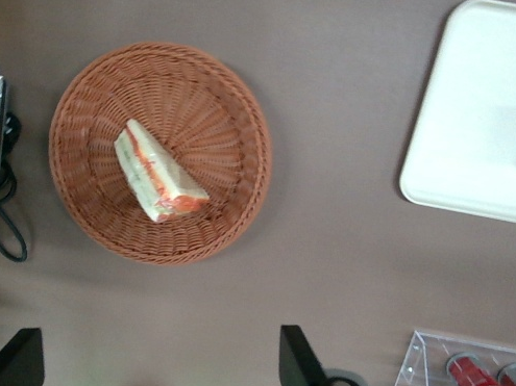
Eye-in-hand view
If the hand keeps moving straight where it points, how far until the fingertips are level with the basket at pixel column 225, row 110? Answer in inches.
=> Close to 16in.
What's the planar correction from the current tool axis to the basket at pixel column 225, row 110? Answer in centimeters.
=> It's 3cm right and 10cm up in the gripper's frame.
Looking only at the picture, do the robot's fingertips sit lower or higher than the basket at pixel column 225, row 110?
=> The robot's fingertips are lower in the picture.
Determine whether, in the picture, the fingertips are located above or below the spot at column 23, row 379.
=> In the picture, the fingertips are above the spot at column 23, row 379.
